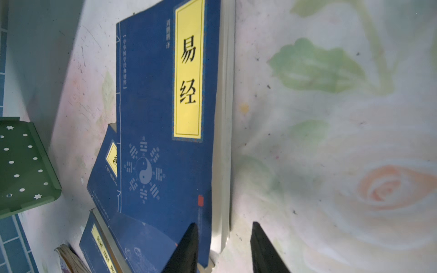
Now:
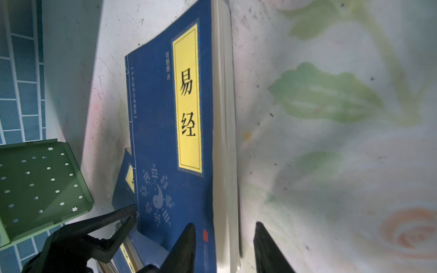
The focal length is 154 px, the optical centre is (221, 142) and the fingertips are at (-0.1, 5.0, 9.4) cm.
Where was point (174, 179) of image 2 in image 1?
[166, 150]
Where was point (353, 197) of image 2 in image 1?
[336, 160]
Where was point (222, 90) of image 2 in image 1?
[225, 59]
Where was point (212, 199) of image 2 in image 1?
[211, 162]
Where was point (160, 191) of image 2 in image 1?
[149, 164]
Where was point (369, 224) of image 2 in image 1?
[348, 184]
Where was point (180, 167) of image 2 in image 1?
[175, 136]
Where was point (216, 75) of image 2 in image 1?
[221, 42]
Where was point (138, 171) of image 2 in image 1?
[123, 146]
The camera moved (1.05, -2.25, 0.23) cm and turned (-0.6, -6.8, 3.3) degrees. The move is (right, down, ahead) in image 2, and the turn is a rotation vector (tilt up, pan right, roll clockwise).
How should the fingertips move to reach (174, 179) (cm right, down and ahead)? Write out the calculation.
Same point in image 1: (166, 150)
Lens distortion: small
Corrected for the turn = (166, 150) rotated by (0.6, 6.8, -3.3) degrees = (186, 151)
Shift in y = 151 − 179 = -28 px
Pixels from centre = 151 − 142 = 9 px
Depth = (focal length × move down − pixels from centre × move ahead) / shift = (154 × (-2.25) − 9 × 0.23) / (-28) = (-346.5 − 2.07) / (-28) = -348.57 / (-28) = 12.4 cm
Right of the camera ≈ -3.9 cm
Down from the camera ≈ 2.8 cm
Offset = (right, down, depth) − fingertips = (-3.9, 2.8, 12.4) − (-0.1, 5.0, 9.4) = (-3.8, -2.2, 3.0) cm
Is that point where the fingertips would close? no
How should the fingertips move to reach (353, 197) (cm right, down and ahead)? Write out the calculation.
Same point in image 1: (336, 160)
Lens distortion: small
Corrected for the turn = (336, 160) rotated by (0.6, 6.8, -3.3) degrees = (368, 152)
Shift in y = 152 − 197 = -45 px
Pixels from centre = 152 − 142 = 10 px
Depth = (focal length × move down − pixels from centre × move ahead) / shift = (154 × (-2.25) − 10 × 0.23) / (-45) = (-346.5 − 2.3) / (-45) = -348.8 / (-45) = 7.8 cm
Right of the camera ≈ 6.7 cm
Down from the camera ≈ 2.6 cm
Offset = (right, down, depth) − fingertips = (6.7, 2.6, 7.8) − (-0.1, 5.0, 9.4) = (6.8, -2.4, -1.6) cm
Is that point where the fingertips would close? no
